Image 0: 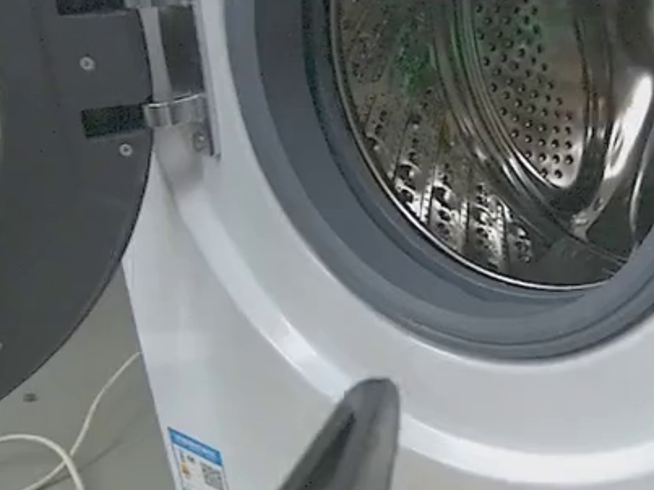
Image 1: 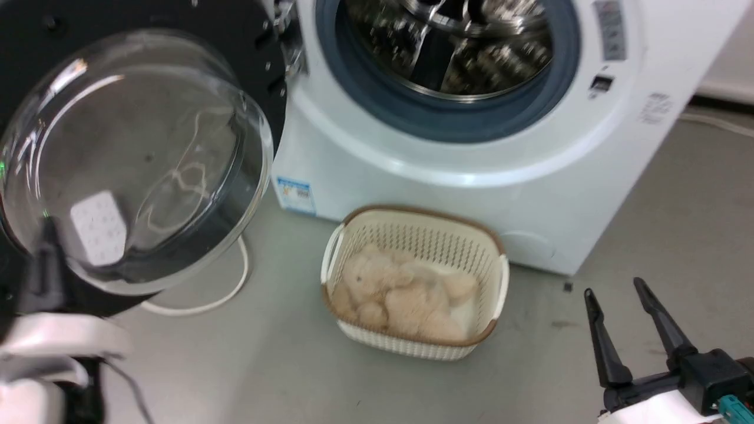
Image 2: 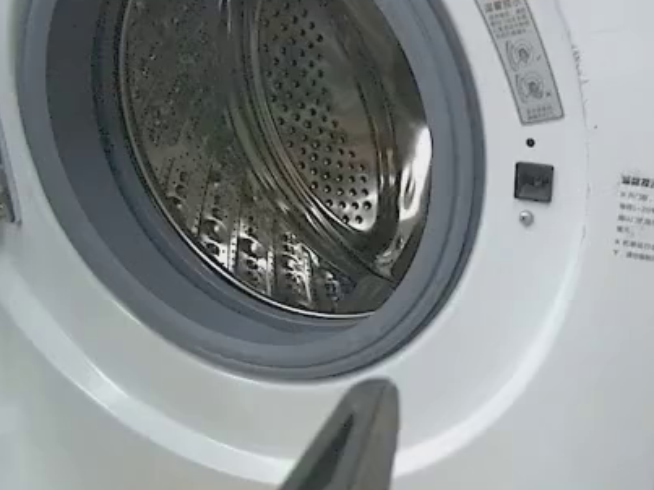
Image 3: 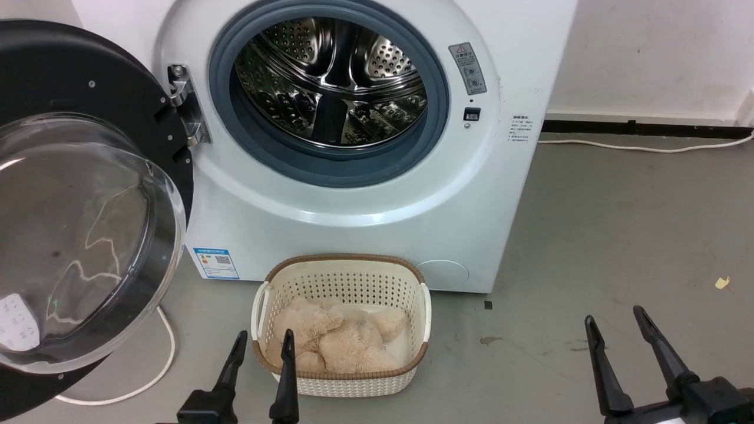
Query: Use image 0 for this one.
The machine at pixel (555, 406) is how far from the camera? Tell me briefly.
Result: It's roughly 0.472 m from the lens.
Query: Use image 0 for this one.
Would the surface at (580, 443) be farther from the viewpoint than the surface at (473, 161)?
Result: no
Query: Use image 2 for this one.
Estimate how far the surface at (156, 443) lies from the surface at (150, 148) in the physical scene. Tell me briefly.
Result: Close to 0.238 m.
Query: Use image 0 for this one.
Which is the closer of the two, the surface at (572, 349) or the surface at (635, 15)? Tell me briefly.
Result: The surface at (572, 349) is closer.
